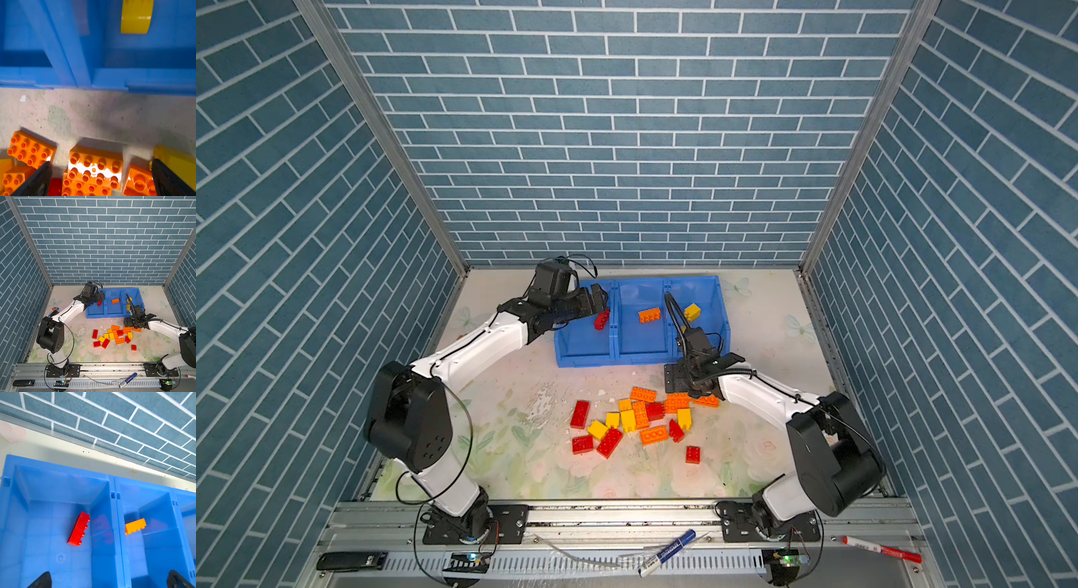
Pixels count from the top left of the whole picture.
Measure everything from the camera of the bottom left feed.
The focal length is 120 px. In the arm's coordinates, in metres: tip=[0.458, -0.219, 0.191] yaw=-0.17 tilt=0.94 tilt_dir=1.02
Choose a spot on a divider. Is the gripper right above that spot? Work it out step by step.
Divider: at (116, 538)
Going straight down, the gripper lands at: (70, 562)
Gap right in the picture ≈ 0.043 m
Gap up in the picture ≈ 0.034 m
Picture right, in the arm's axes = (cos(yaw), sin(yaw)) = (cos(-0.17), sin(-0.17)) = (0.986, -0.169)
Picture up, in the arm's axes = (-sin(yaw), cos(yaw)) = (0.169, 0.986)
Move = gap right × picture right + gap up × picture up = 0.043 × (0.986, -0.169) + 0.034 × (0.169, 0.986) = (0.048, 0.026) m
New position = tip + move = (0.458, -0.219) + (0.048, 0.026) = (0.506, -0.193) m
Length of the move = √(0.048² + 0.026²) = 0.055 m
Lined up (within 0.02 m)? 0.055 ≥ 0.02, so no
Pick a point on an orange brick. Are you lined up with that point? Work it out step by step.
Orange brick: at (135, 526)
Going straight down, the gripper lands at: (70, 562)
Gap right in the picture ≈ 0.143 m
Gap up in the picture ≈ 0.074 m
Picture right, in the arm's axes = (cos(yaw), sin(yaw)) = (cos(-0.17), sin(-0.17)) = (0.986, -0.169)
Picture up, in the arm's axes = (-sin(yaw), cos(yaw)) = (0.169, 0.986)
Move = gap right × picture right + gap up × picture up = 0.143 × (0.986, -0.169) + 0.074 × (0.169, 0.986) = (0.154, 0.049) m
New position = tip + move = (0.458, -0.219) + (0.154, 0.049) = (0.612, -0.170) m
Length of the move = √(0.154² + 0.049²) = 0.162 m
Lined up (within 0.02 m)? 0.162 ≥ 0.02, so no
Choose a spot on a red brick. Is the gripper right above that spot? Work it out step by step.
Red brick: at (79, 529)
Going straight down, the gripper lands at: (70, 562)
Gap right in the picture ≈ 0.005 m
Gap up in the picture ≈ 0.058 m
Picture right, in the arm's axes = (cos(yaw), sin(yaw)) = (cos(-0.17), sin(-0.17)) = (0.986, -0.169)
Picture up, in the arm's axes = (-sin(yaw), cos(yaw)) = (0.169, 0.986)
Move = gap right × picture right + gap up × picture up = 0.005 × (0.986, -0.169) + 0.058 × (0.169, 0.986) = (0.015, 0.056) m
New position = tip + move = (0.458, -0.219) + (0.015, 0.056) = (0.473, -0.163) m
Length of the move = √(0.015² + 0.056²) = 0.058 m
Lined up (within 0.02 m)? 0.058 ≥ 0.02, so no
